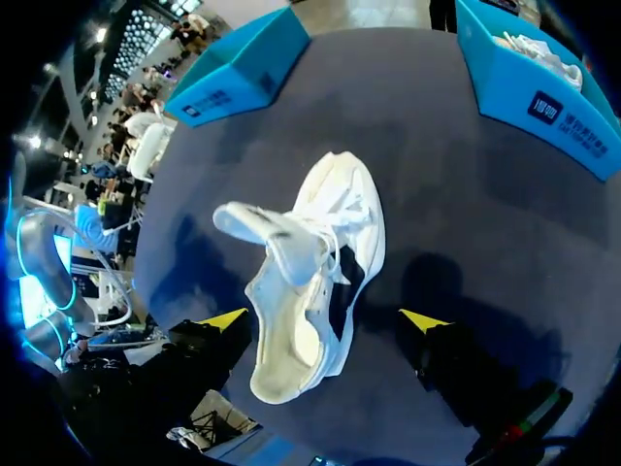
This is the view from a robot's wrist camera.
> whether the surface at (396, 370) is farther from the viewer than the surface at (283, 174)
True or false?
false
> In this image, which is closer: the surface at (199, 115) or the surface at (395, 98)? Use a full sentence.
Looking at the surface at (199, 115) and the surface at (395, 98), the camera sits closer to the surface at (395, 98).
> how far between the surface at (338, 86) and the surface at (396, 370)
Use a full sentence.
A straight line from the surface at (338, 86) to the surface at (396, 370) would be 47.1 cm long.
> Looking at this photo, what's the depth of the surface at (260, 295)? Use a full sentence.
The surface at (260, 295) has a depth from the camera of 17.4 cm.
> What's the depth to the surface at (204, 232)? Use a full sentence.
The surface at (204, 232) has a depth from the camera of 37.9 cm.
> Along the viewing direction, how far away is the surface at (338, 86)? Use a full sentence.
The surface at (338, 86) lies at roughly 30.8 cm from the camera.
